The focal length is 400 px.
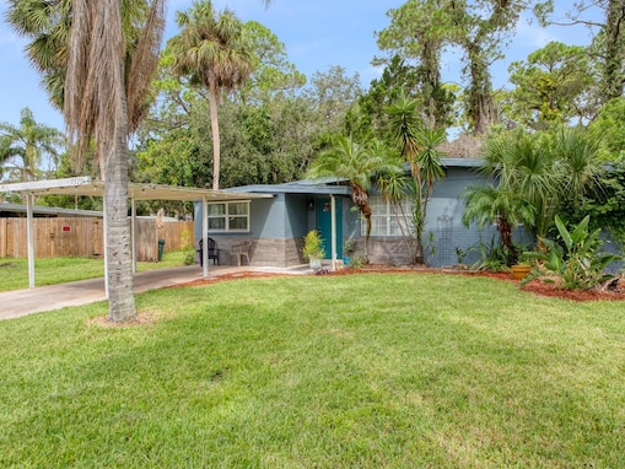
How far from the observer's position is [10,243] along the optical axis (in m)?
18.0

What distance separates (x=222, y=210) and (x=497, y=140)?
9.03 m

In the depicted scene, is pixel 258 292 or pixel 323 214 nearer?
pixel 258 292

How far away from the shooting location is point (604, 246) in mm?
9852

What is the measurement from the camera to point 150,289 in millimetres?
9391

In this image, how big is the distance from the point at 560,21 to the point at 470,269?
16.7m

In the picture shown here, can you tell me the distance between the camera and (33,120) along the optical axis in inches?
1083

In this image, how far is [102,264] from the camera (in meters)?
15.1

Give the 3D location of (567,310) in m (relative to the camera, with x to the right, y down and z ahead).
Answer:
(4.10, 1.21, 6.28)

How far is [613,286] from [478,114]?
1668 centimetres

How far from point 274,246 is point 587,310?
876cm

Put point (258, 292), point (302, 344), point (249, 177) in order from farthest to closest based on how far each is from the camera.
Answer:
point (249, 177) > point (258, 292) > point (302, 344)

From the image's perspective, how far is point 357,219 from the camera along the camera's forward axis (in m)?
12.6

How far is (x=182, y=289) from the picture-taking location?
9102mm

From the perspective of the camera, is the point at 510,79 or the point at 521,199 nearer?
the point at 521,199

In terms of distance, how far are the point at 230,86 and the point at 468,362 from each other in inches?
648

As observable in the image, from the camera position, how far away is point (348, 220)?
12878 millimetres

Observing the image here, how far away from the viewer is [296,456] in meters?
2.76

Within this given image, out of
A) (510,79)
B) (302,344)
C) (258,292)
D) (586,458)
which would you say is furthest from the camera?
(510,79)

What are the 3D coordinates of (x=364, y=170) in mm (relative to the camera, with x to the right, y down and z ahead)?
(1378, -1705, 10588)

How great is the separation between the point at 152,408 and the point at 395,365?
7.61ft

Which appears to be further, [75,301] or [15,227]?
[15,227]

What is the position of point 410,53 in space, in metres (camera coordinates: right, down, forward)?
(5.18, -9.51, 20.78)
